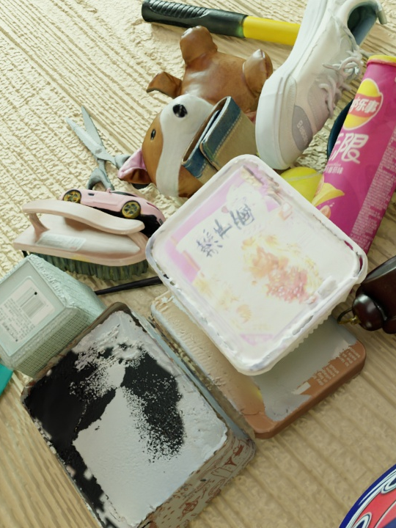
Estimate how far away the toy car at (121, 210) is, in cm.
73.1
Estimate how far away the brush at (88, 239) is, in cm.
70.2
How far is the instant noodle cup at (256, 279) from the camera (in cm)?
57.9
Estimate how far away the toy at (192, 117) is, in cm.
73.3
